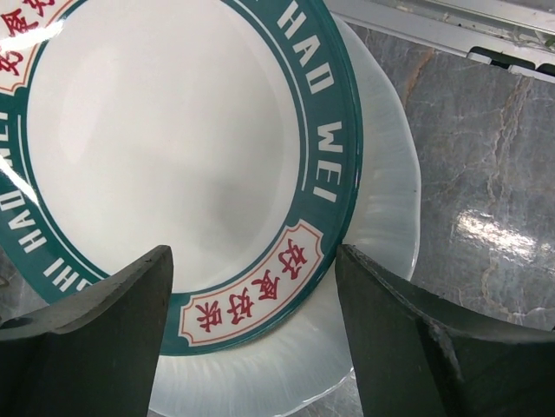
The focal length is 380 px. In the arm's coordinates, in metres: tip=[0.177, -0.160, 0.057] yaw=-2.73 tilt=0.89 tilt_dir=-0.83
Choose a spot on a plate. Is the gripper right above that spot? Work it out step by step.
Plate: at (164, 130)
Spot straight below the gripper: (270, 245)
Error right in the image ≈ -0.056 m
Error up in the image ≈ 0.054 m
Image right, in the arm's axes = (cos(yaw), sin(yaw)) = (cos(-2.73), sin(-2.73)) = (-0.916, -0.400)
Image up, in the arm's axes = (-sin(yaw), cos(yaw)) = (0.400, -0.916)
Move = error right × image right + error up × image up = -0.056 × (-0.916, -0.400) + 0.054 × (0.400, -0.916) = (0.073, -0.027) m
Goal = tip + move = (0.177, -0.160) + (0.073, -0.027) = (0.250, -0.187) m
Length of the move = √(0.073² + (-0.027)²) = 0.078 m
Lined up (within 0.02 m)? 0.078 ≥ 0.02, so no
